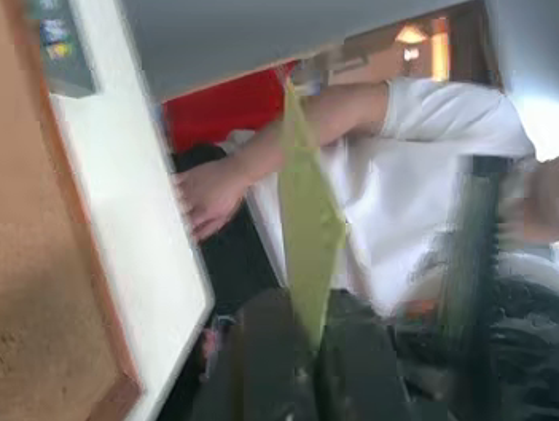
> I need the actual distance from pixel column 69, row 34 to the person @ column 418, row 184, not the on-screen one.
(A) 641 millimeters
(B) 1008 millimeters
A
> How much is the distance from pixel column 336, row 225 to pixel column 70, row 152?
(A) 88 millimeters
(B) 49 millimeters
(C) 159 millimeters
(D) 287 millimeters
D
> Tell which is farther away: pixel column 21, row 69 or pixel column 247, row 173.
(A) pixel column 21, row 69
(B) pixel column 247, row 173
B
